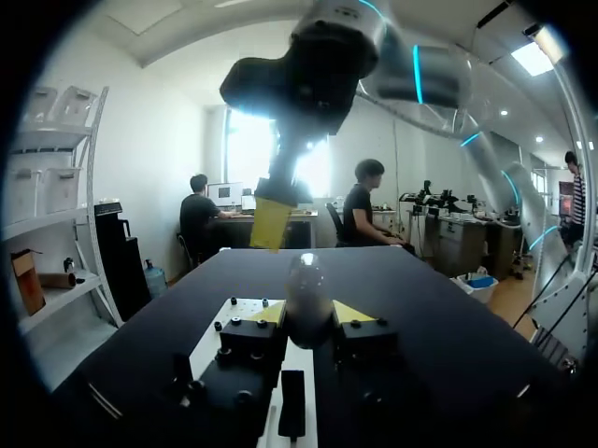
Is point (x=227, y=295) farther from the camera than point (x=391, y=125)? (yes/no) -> no
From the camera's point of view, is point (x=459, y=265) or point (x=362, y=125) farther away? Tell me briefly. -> Measured from the camera, the farther of point (x=362, y=125) and point (x=459, y=265) is point (x=362, y=125).
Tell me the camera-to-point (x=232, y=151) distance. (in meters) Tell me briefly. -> The camera sees point (x=232, y=151) at a depth of 2.83 m.
